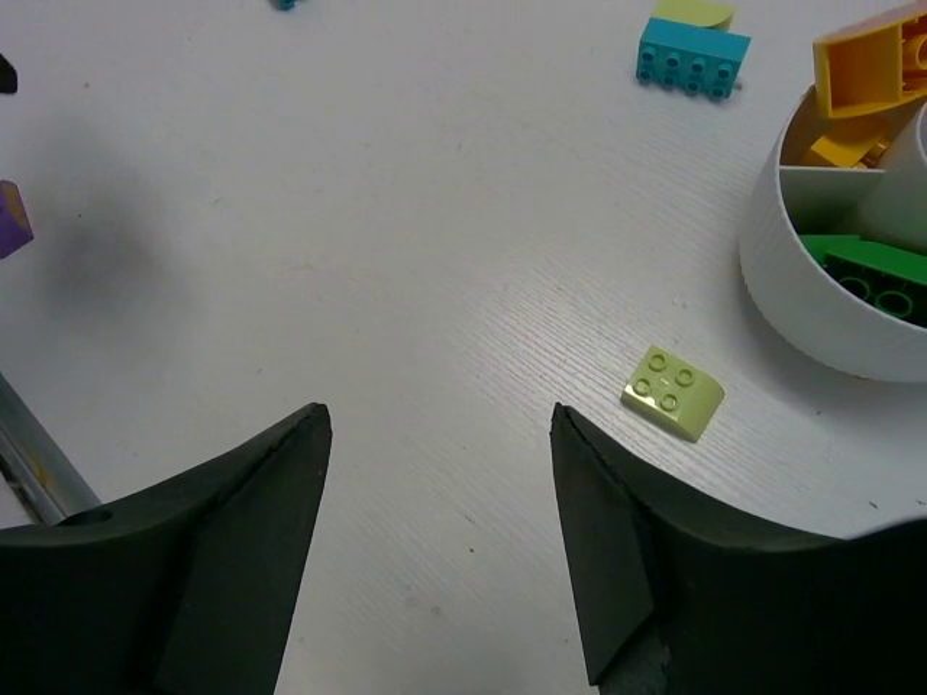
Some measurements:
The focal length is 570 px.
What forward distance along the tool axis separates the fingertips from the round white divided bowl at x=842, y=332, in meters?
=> Along where the gripper points, the separation between its tips and the round white divided bowl at x=842, y=332 is 0.086 m.
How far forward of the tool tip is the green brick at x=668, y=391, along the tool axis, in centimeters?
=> The gripper's remaining advance to be level with the green brick at x=668, y=391 is 9.6 cm.
